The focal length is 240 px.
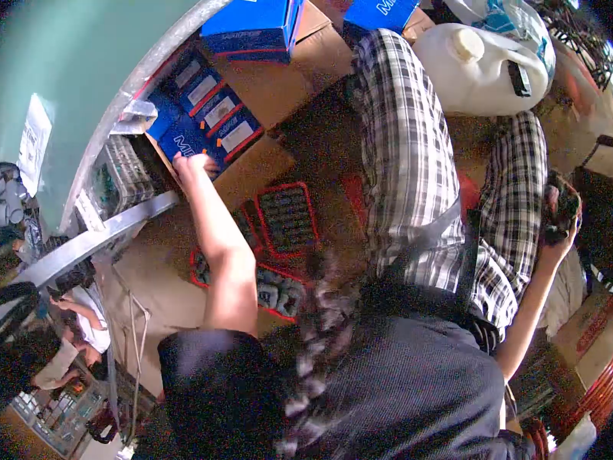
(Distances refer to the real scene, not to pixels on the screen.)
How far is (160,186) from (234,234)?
20.82 inches

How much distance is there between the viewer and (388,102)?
0.963 feet

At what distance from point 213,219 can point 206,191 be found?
0.235 ft

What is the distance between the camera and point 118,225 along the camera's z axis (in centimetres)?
40.2

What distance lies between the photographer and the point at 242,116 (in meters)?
0.534

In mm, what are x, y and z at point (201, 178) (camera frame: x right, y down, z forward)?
(-196, -97, 404)

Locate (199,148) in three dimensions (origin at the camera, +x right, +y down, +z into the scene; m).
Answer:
(-0.295, -0.226, 0.575)

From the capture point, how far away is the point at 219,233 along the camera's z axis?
0.336 m

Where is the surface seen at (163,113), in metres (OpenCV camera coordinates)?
(-0.429, -0.352, 0.553)

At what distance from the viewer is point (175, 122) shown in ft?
1.838

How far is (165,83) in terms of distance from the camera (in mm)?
516

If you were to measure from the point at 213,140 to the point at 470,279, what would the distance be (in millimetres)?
644

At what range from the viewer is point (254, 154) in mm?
550

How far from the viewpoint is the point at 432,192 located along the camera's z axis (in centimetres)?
30.1

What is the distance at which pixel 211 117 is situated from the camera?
1.785 ft
